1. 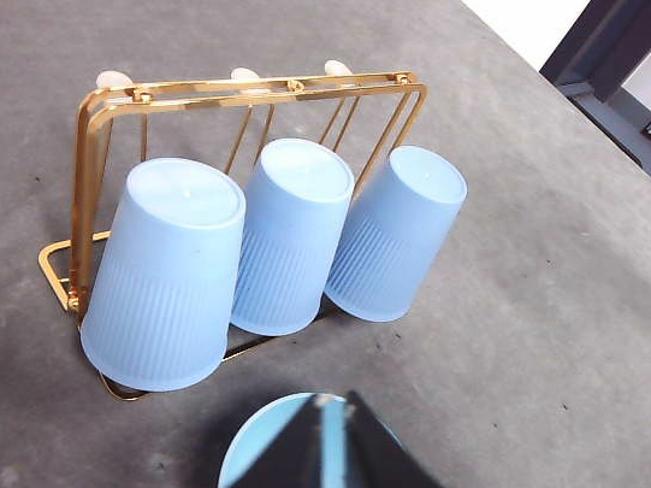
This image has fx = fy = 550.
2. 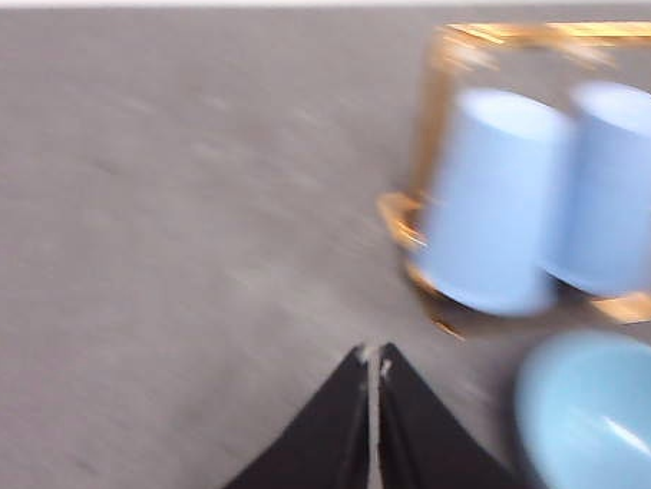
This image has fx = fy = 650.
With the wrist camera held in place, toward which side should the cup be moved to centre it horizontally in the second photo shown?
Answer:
left
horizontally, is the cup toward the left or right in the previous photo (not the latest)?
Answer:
left
